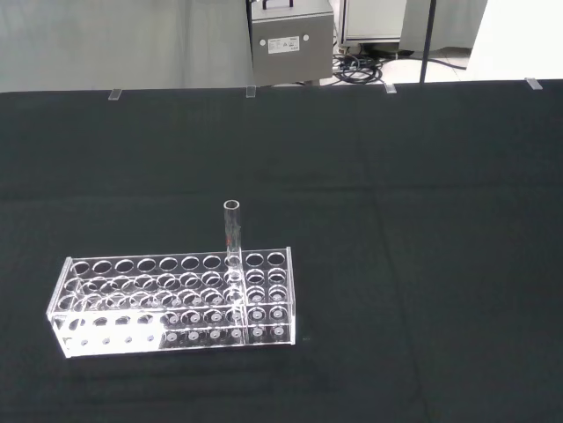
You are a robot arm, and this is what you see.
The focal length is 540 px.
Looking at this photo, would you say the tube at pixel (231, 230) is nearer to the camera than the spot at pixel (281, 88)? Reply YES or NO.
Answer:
YES
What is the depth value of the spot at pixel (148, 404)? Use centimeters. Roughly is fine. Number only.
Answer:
54
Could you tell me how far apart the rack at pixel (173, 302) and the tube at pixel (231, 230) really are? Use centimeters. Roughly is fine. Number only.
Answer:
10
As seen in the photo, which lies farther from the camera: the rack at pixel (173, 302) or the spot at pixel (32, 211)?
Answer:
spot at pixel (32, 211)
